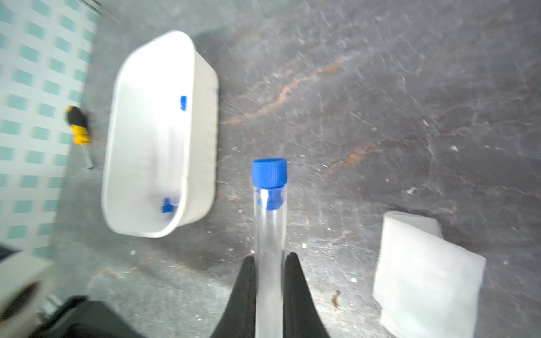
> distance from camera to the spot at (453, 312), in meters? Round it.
About 0.15 m
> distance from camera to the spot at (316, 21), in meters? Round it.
About 0.24 m
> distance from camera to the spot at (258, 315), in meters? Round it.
About 0.08 m
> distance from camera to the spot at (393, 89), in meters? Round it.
About 0.19 m
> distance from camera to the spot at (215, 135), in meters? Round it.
About 0.27 m
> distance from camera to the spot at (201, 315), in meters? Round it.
About 0.25 m
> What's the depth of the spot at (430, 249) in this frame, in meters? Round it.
About 0.16 m
